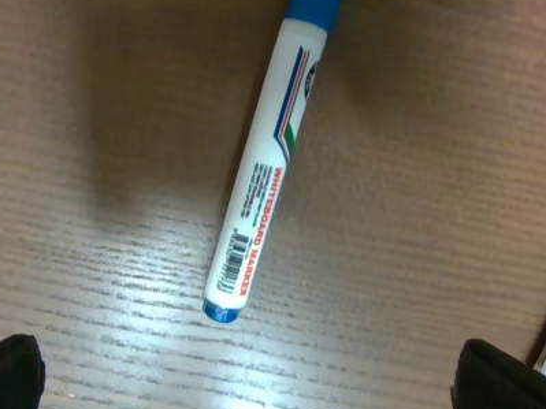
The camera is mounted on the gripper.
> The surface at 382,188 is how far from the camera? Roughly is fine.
Roughly 6in.
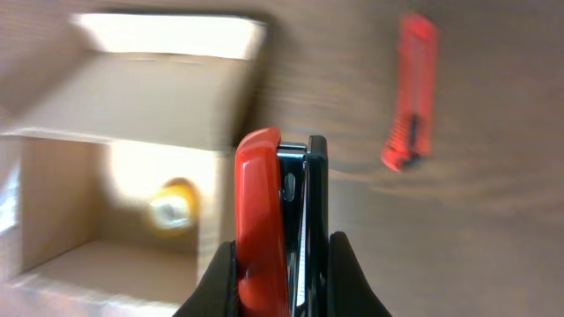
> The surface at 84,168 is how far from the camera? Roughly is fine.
Roughly 13in.
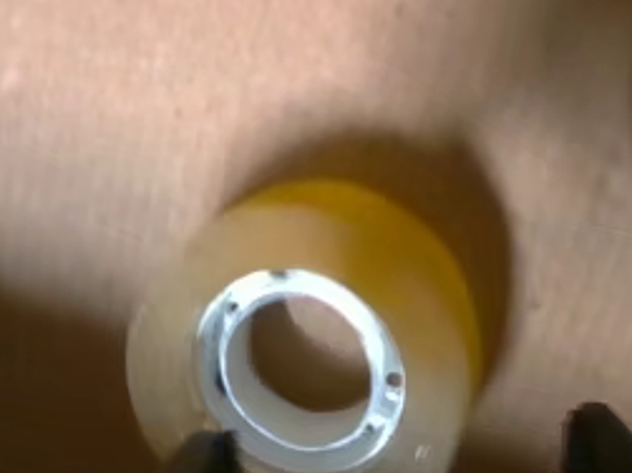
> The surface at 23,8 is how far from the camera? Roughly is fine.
Roughly 5in.
